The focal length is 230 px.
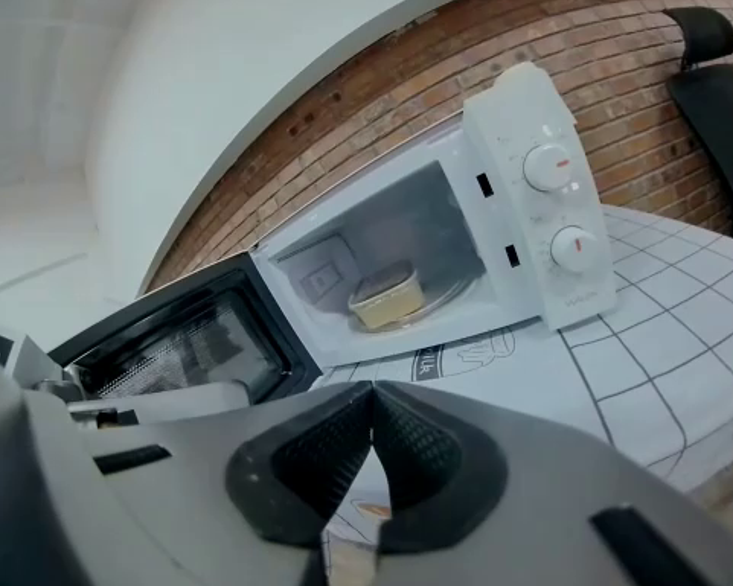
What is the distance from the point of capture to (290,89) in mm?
507

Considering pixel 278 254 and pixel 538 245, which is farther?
pixel 278 254

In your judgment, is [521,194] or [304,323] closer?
[521,194]

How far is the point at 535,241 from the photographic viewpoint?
17.5cm

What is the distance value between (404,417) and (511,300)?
0.216 meters

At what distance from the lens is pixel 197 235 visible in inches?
41.78

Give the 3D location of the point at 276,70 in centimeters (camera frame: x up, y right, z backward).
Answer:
(62.8, -26.3, -46.1)

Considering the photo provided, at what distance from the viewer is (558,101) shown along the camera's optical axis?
4.50 inches

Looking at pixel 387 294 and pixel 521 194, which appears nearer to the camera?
pixel 521 194

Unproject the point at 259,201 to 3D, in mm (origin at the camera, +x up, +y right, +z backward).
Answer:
(364, -434, -839)

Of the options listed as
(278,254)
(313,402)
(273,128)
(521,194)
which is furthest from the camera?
(273,128)

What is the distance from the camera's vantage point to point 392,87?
515 mm

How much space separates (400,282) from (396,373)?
12.9 cm

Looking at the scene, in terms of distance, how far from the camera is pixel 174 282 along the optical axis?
23.5cm

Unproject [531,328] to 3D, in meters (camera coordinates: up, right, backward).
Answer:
(-0.045, 0.197, -0.241)

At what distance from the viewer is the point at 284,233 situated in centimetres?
30.2

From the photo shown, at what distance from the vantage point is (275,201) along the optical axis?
814 mm

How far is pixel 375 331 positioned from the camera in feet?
1.128

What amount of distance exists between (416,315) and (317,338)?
6.58 inches

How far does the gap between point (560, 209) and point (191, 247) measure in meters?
1.535

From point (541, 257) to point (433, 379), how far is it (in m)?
0.182

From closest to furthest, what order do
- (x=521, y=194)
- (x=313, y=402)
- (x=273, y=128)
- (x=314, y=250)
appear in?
(x=313, y=402)
(x=521, y=194)
(x=314, y=250)
(x=273, y=128)

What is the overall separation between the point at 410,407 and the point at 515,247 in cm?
20.9
